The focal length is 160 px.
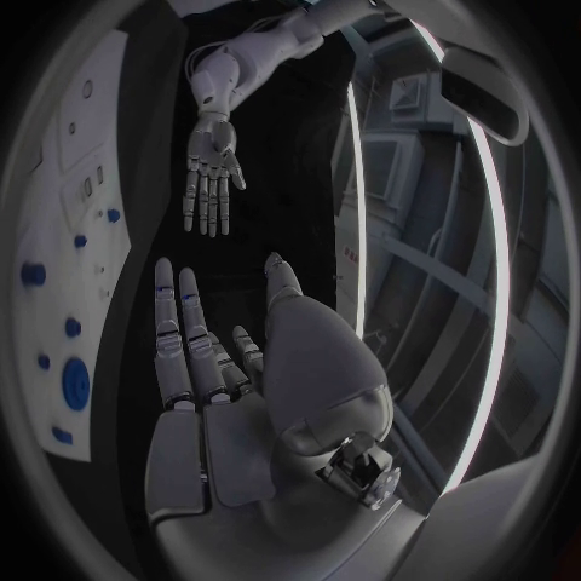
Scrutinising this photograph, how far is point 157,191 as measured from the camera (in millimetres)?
423

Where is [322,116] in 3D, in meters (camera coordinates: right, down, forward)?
(0.250, -0.963, 0.870)

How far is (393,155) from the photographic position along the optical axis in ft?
5.098

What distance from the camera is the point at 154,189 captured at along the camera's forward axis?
38.8 centimetres

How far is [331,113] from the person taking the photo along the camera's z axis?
2.903ft

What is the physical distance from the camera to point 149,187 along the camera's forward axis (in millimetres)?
347

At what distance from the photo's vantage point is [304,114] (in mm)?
809

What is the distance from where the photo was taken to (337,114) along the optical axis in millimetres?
910

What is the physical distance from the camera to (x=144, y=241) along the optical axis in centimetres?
37.2

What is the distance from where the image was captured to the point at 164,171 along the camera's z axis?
44.1 cm
